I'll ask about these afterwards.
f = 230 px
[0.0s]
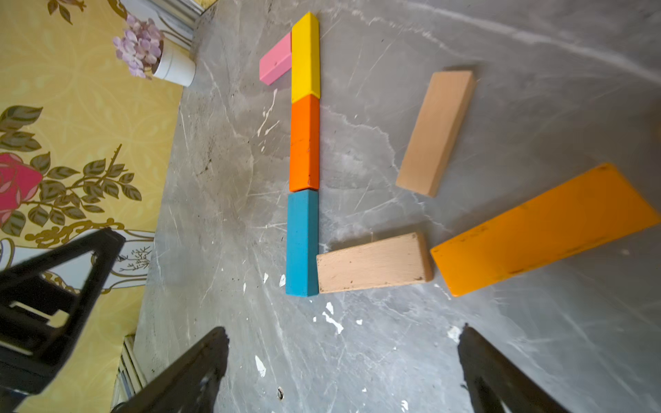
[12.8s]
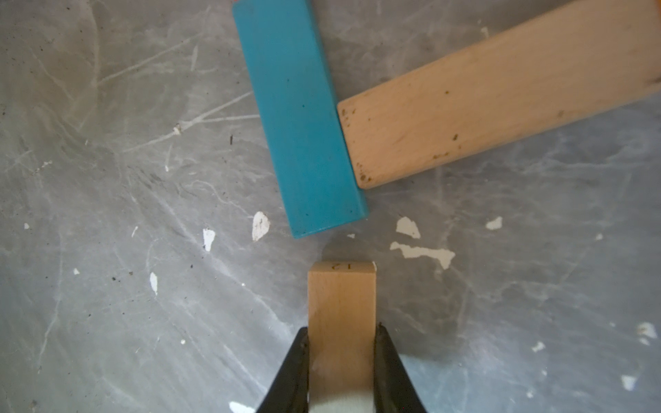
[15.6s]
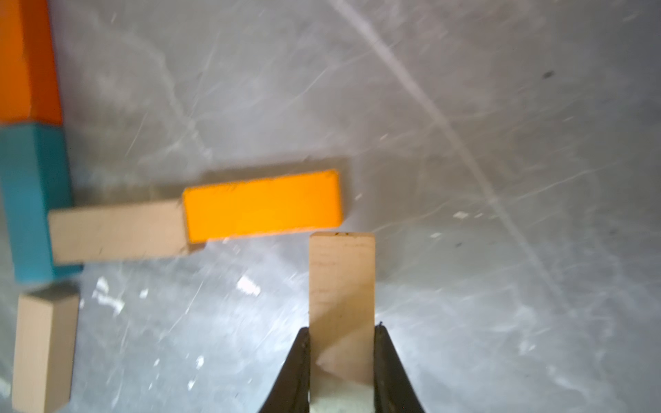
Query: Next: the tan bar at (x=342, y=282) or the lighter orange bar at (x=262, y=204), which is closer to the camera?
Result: the tan bar
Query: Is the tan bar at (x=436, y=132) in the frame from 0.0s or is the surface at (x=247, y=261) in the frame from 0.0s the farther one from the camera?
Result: the surface at (x=247, y=261) in the frame from 0.0s
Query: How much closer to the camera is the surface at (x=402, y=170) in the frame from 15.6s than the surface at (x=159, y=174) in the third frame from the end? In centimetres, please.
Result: 40.7cm
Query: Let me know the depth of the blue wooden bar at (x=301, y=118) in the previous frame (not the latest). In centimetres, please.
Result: 8.4cm
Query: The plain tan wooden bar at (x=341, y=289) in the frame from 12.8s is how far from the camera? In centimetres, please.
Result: 8.2cm
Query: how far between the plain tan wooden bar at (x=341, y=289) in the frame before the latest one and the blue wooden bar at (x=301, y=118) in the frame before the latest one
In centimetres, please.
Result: 5.9cm
